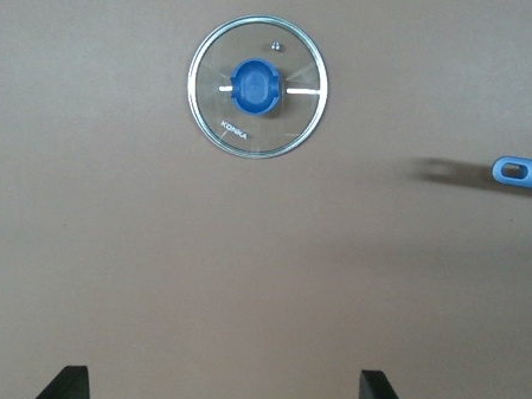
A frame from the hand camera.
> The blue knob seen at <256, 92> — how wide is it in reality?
53 millimetres
